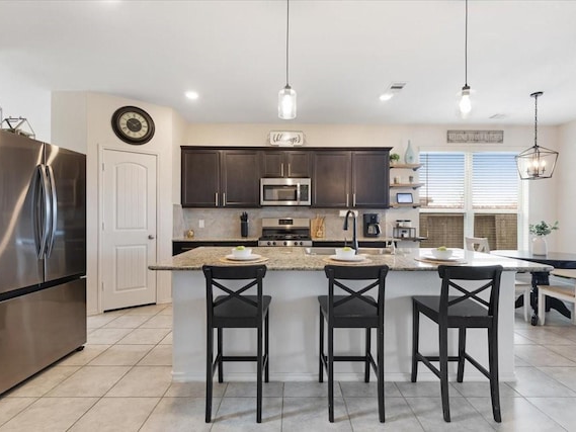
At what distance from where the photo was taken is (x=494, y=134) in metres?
5.12

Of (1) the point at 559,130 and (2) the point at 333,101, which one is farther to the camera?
(1) the point at 559,130

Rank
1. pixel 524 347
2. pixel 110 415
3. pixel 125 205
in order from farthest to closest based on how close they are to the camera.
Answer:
pixel 125 205 > pixel 524 347 > pixel 110 415

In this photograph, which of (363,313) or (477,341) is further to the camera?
(477,341)

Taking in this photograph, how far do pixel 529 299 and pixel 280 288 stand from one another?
3.15m

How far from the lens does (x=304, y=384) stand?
2273 mm

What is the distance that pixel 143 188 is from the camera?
4.13 m

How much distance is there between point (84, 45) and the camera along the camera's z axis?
2.79 m

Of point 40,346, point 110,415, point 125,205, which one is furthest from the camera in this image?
point 125,205

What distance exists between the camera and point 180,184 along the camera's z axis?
15.5 ft

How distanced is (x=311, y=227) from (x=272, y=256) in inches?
103

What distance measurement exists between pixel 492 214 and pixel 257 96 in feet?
13.8

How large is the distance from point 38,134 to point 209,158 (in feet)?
6.95

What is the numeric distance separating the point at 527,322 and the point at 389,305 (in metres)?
2.39

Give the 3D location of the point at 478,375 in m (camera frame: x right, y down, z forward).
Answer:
(1.39, 1.17, 2.35)

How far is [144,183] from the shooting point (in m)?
4.14

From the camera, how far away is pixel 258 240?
15.0ft

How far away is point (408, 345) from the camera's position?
237 cm

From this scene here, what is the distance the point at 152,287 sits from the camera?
425cm

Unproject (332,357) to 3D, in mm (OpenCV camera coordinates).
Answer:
(263, 838, 1893)

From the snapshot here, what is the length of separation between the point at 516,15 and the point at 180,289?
317cm

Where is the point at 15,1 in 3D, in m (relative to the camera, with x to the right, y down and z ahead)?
(-1.91, -1.51, 2.23)

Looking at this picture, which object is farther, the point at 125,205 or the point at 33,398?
the point at 125,205
